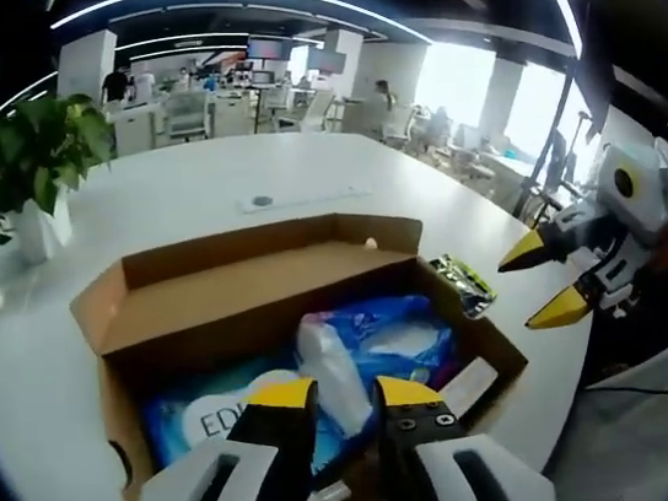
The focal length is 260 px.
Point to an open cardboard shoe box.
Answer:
(251, 294)

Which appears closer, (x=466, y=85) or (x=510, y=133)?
(x=510, y=133)

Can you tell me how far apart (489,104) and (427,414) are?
5331 millimetres

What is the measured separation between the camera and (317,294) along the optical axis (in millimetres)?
200

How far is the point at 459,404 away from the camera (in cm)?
15.0

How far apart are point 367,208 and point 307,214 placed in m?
0.13

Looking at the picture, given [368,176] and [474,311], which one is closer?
[474,311]

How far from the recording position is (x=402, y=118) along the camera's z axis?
3.30 metres

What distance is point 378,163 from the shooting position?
803 mm

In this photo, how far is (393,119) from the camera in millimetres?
3308

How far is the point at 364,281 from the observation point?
22.4 cm

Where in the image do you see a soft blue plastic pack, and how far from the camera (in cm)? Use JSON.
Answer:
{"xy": [362, 346], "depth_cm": 17.4}

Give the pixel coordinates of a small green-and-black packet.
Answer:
(463, 285)

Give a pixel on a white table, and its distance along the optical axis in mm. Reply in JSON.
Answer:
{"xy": [190, 205], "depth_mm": 439}

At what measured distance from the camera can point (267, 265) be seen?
10.81 inches

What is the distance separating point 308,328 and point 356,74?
7.11 m

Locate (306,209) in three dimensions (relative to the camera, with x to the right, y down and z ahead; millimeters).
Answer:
(-52, -77, 481)

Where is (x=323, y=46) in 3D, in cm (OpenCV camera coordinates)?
(-33.1, -502.4, 489.9)

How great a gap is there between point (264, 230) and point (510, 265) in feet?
0.91

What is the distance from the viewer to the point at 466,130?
3.49 m

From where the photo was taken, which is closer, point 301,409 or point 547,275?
point 301,409
